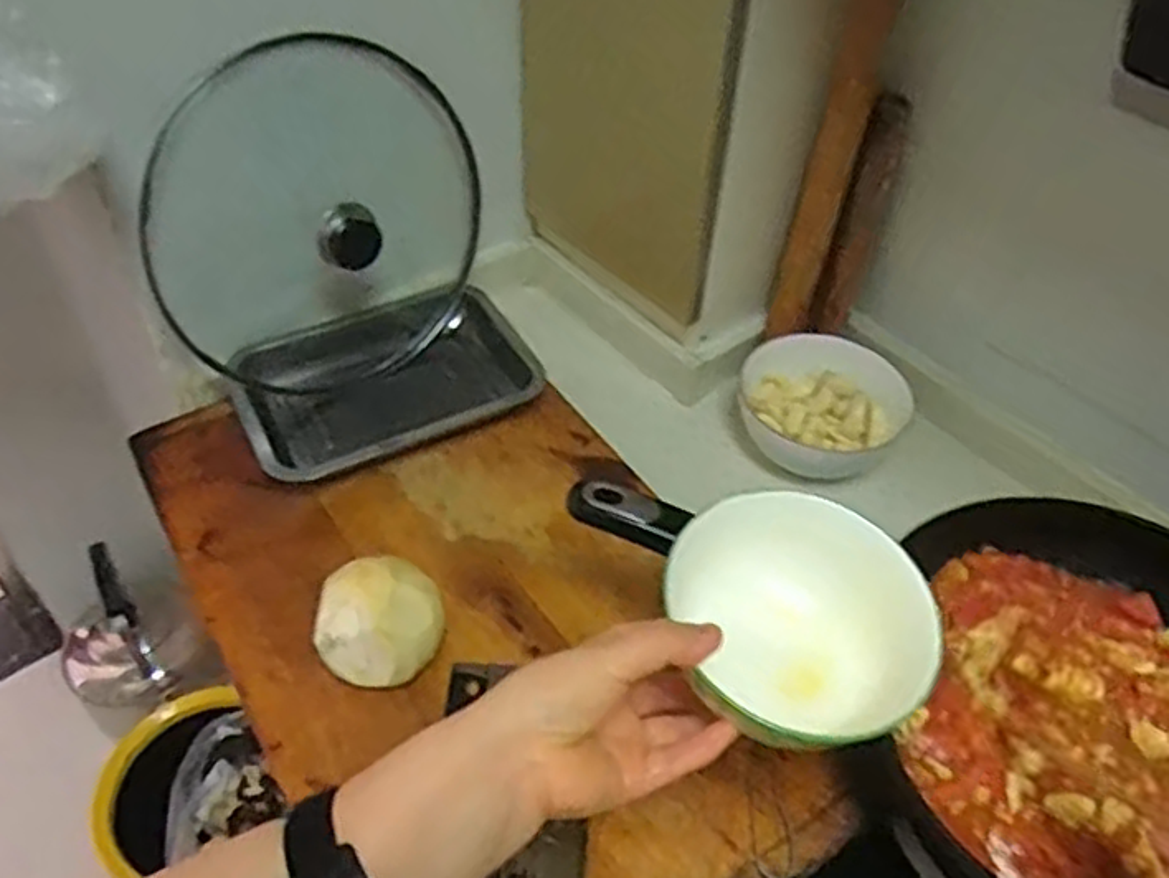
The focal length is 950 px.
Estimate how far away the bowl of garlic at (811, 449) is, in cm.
87.9
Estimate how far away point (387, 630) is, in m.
0.634
